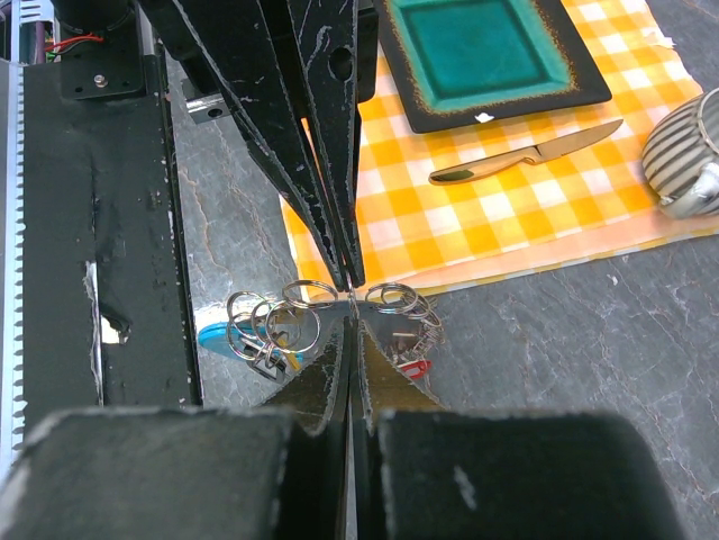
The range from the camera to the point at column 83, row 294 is thirty-three centimetres.
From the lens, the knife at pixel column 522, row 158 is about forty-one centimetres away.
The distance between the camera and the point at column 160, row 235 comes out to thirty-six centimetres.
